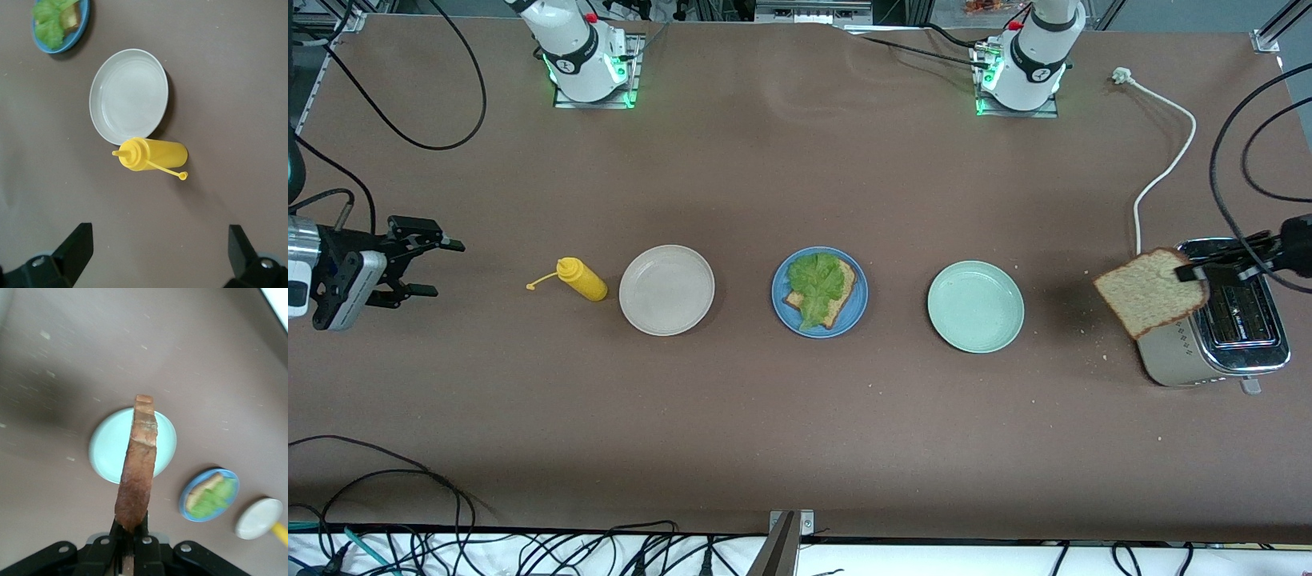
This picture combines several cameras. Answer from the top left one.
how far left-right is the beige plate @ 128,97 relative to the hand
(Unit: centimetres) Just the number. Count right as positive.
-9.0

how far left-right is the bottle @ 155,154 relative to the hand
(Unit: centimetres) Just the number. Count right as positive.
-1.9

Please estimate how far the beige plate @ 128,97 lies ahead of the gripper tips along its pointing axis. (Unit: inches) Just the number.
13.7

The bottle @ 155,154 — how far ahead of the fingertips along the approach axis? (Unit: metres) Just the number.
0.167

